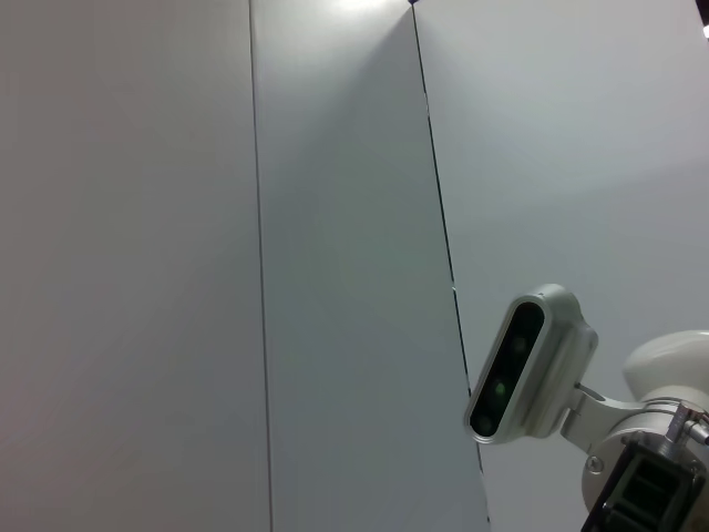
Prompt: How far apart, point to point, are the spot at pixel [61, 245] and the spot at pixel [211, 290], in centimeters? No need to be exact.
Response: 15

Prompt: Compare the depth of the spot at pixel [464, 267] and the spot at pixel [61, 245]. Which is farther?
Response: spot at pixel [464, 267]

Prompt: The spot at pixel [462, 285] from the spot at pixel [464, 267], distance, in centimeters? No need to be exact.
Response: 3

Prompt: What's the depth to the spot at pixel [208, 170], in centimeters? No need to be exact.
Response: 69

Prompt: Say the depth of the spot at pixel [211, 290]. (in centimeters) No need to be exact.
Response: 64

